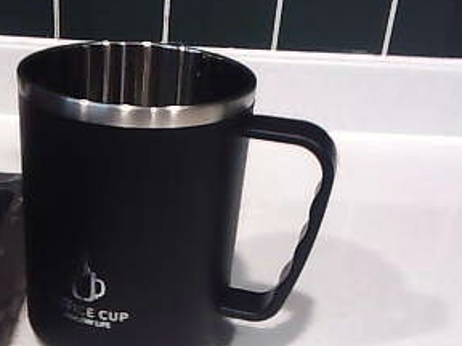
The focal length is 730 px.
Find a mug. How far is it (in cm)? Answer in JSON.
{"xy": [135, 130], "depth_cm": 22.2}
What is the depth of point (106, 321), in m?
0.265
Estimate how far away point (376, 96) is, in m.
0.516
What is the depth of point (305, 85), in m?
0.515
